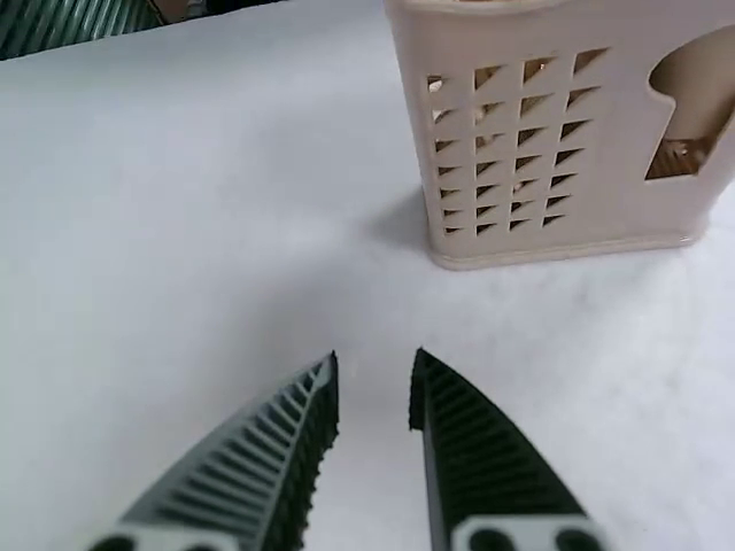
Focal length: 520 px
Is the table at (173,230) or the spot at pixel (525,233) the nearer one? spot at pixel (525,233)
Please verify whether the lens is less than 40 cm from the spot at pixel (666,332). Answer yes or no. Yes.
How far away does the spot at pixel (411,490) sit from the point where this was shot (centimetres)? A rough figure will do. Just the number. 23
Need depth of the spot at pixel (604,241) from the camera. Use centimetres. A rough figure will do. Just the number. 26
